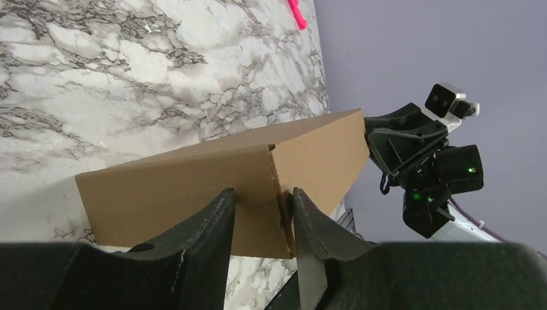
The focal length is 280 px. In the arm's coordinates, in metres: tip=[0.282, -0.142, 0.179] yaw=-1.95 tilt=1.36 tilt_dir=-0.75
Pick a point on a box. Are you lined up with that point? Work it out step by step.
Box: pixel (143, 194)
Going straight down, the gripper lands at: (259, 194)
Gap right in the picture ≈ -0.008 m
Gap up in the picture ≈ 0.007 m
Picture right, in the arm's axes = (cos(yaw), sin(yaw)) = (cos(-1.95), sin(-1.95)) = (-0.370, -0.929)
Picture up, in the arm's axes = (-sin(yaw), cos(yaw)) = (0.929, -0.370)
Move = gap right * picture right + gap up * picture up = -0.008 * (-0.370, -0.929) + 0.007 * (0.929, -0.370) = (0.009, 0.005) m
Goal = tip + move = (0.282, -0.142) + (0.009, 0.005) = (0.291, -0.137) m
Distance to move = sqrt(0.009^2 + 0.005^2) = 0.010 m
Lined up (within 0.02 m)? 0.010 < 0.02, so yes
